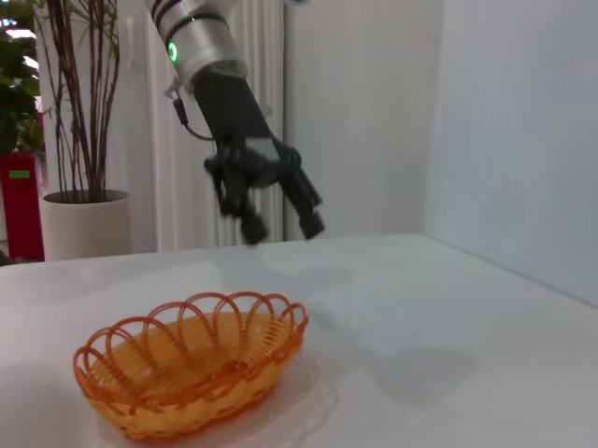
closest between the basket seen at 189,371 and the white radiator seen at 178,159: basket
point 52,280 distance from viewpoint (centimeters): 61.4
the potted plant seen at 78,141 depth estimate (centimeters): 198.2
